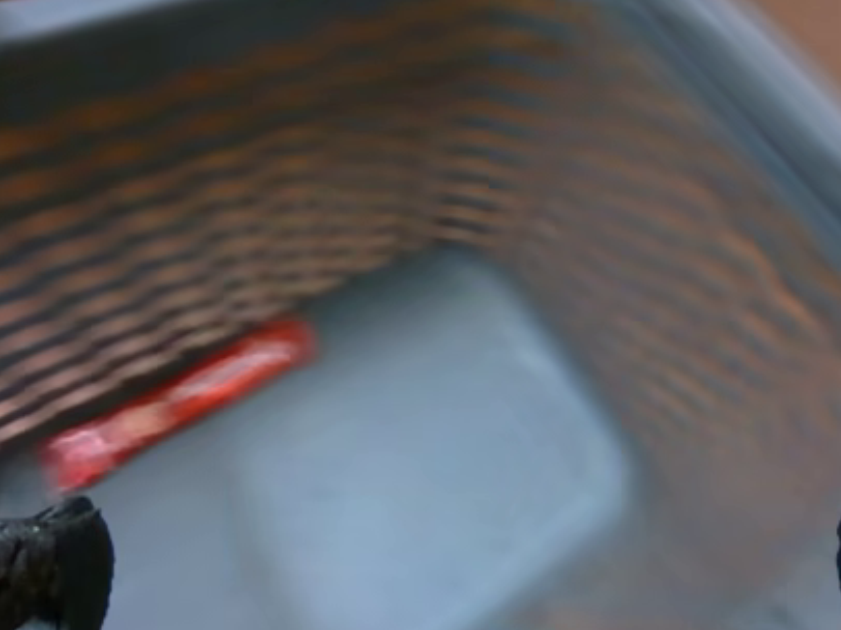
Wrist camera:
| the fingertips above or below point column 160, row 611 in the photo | Above |
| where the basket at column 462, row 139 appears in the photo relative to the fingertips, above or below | Above |
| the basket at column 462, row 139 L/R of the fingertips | Left |
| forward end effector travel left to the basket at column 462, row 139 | 31 centimeters |
